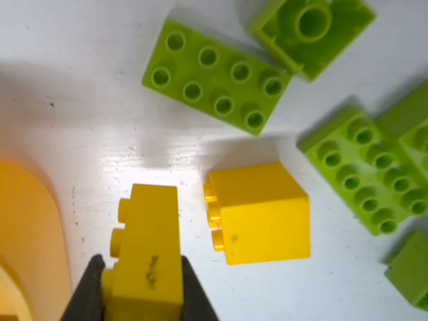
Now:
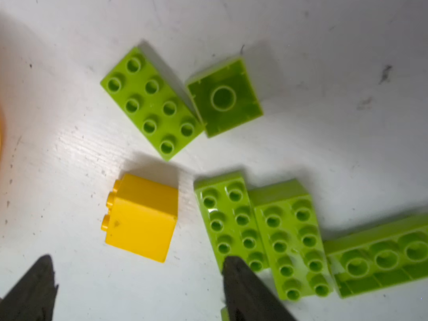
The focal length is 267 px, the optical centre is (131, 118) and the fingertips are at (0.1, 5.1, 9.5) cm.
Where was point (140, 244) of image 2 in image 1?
[273, 249]
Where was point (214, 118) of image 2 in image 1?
[307, 54]
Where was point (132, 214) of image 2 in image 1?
[251, 219]
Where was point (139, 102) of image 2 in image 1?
[200, 82]
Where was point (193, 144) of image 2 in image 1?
[282, 99]
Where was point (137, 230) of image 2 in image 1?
[264, 234]
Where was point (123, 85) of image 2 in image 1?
[172, 72]
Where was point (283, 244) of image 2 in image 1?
out of view
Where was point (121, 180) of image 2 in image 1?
[210, 183]
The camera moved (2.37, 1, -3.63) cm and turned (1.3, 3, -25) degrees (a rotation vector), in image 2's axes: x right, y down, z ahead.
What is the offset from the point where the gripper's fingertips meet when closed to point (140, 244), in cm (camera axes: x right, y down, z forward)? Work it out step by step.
In image 1: (273, 249)
Lens distortion: small
With the camera's turn undone = (273, 249) rotated by (-1.3, -3, 25) degrees = (189, 298)
Parallax in y = 298 − 244 = 54 px
Pixels from centre = 298 − 118 = 180 px
Depth = (focal length × move down − pixels from centre × move ahead) / parallax = (267 × 1 − 180 × (-3.63)) / 54 = (267 − (-653.4)) / 54 = 920.4 / 54 = 17.0 cm
Right of the camera ≈ 0.6 cm
Down from the camera ≈ 7.5 cm
Offset = (right, down, depth) − fingertips = (0.6, 7.5, 17.0) − (0.1, 5.1, 9.5) = (0.5, 2.4, 7.5) cm
Between the fingers? no
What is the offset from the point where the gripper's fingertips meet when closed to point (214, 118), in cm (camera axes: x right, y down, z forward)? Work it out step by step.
In image 1: (307, 54)
Lens distortion: small
With the camera's turn undone = (307, 54) rotated by (-1.3, -3, 25) degrees = (296, 137)
Parallax in x = 296 − 214 = 82 px
Pixels from centre = 296 − 131 = 165 px
Depth = (focal length × move right − pixels from centre × move ahead) / parallax = (267 × 2.37 − 165 × (-3.63)) / 82 = (632.79 − (-598.95)) / 82 = 1231.74 / 82 = 15.0 cm
Right of the camera = (x − centre x) × depth / focal length = (214 − 131) × 15.0 / 267 = 4.7 cm
Down from the camera = (y − centre y) × depth / focal length = (118 − 118) × 15.0 / 267 = 0.0 cm
Offset = (right, down, depth) − fingertips = (4.7, 0.0, 15.0) − (0.1, 5.1, 9.5) = (4.6, -5.1, 5.5) cm
Between the fingers? no
